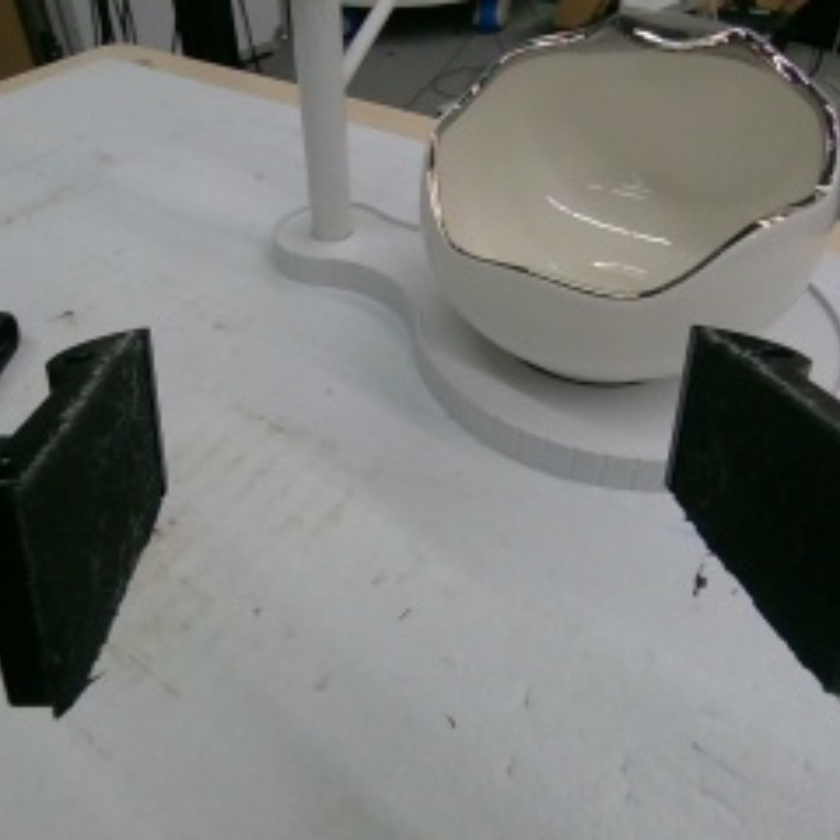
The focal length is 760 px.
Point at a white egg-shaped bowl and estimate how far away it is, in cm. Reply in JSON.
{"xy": [631, 166], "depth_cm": 29.6}
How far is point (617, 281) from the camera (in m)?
0.29
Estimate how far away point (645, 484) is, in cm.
25.2
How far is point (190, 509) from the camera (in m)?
0.26
